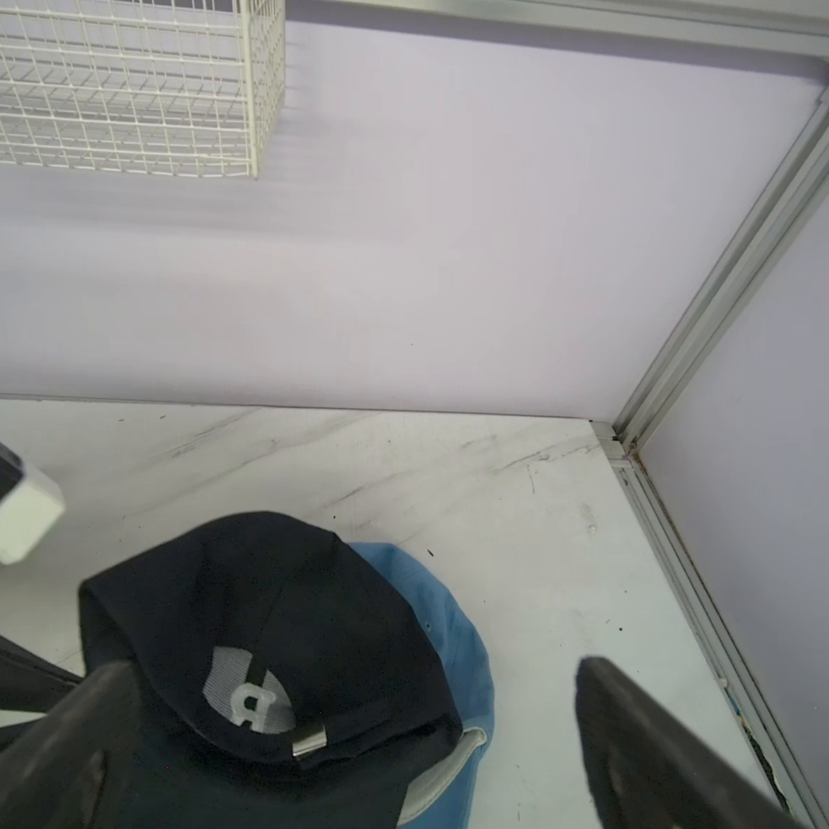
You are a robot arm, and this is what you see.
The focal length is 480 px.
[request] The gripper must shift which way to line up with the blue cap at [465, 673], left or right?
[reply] Right
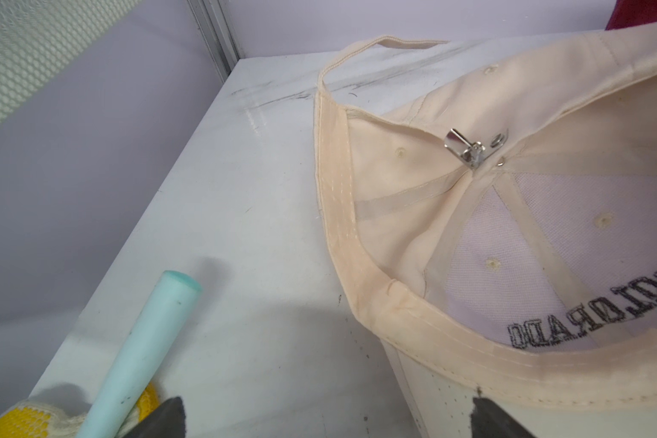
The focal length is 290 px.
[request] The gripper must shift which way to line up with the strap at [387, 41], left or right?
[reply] Right
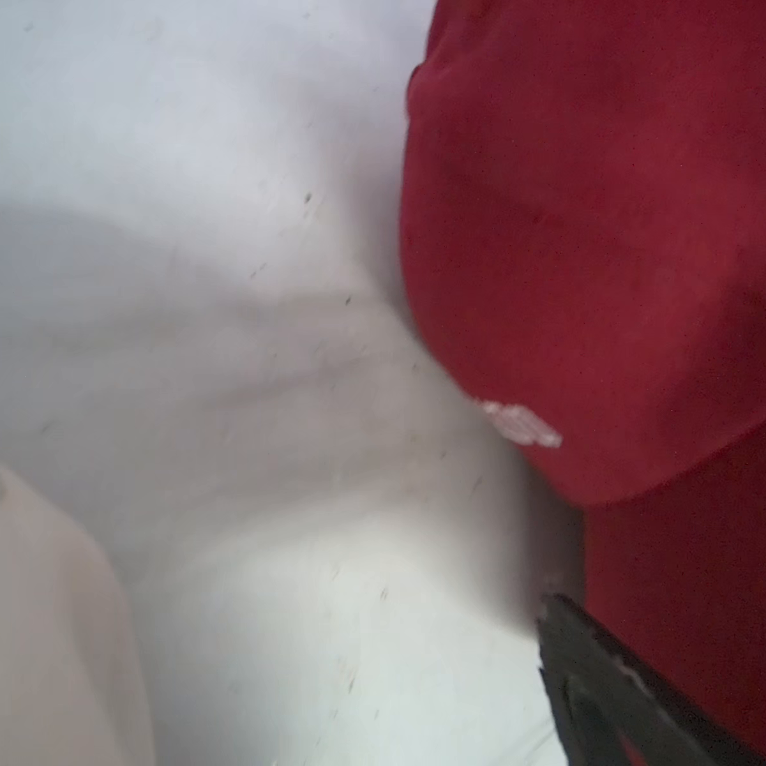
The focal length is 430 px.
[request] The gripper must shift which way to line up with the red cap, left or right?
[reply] Right
